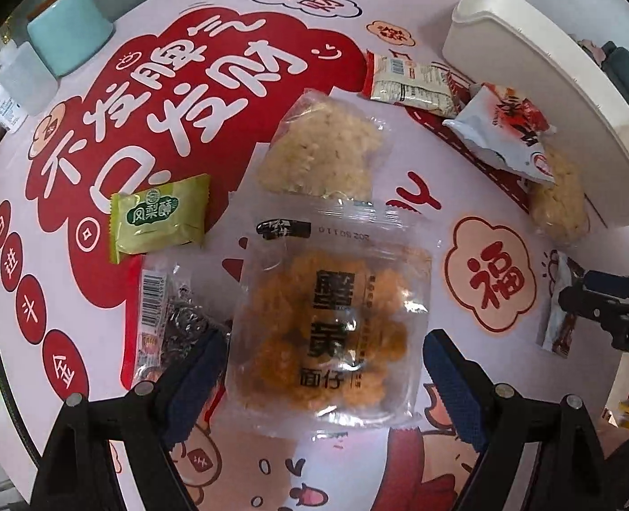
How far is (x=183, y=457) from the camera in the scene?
12.7 centimetres

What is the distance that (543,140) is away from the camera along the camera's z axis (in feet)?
0.495

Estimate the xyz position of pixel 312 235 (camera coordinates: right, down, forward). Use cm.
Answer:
(-0.1, -0.9, 11.8)

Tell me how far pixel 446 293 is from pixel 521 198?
0.394ft

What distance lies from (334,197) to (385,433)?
0.141 metres

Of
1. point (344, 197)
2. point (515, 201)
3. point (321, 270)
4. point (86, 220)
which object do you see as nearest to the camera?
point (321, 270)

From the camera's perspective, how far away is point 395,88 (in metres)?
0.183

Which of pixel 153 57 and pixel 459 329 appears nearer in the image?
pixel 459 329

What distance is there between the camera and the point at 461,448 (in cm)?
13.7

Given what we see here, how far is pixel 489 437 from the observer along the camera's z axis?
0.051 meters

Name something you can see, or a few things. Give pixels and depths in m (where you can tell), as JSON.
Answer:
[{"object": "green pastry packet", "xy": [159, 219], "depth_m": 0.144}, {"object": "barcode-striped packet", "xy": [162, 313], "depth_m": 0.147}, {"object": "printed tablecloth", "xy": [413, 170], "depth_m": 0.180}, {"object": "teal cup", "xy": [69, 26]}]

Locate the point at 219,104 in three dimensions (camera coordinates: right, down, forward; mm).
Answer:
(-75, -119, 185)

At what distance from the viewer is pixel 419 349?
0.393 feet

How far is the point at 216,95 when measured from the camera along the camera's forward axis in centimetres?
18.7

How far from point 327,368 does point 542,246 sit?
0.674ft

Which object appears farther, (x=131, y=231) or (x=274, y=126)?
(x=274, y=126)

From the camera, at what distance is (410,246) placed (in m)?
0.125

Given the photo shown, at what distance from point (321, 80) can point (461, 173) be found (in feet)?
0.442
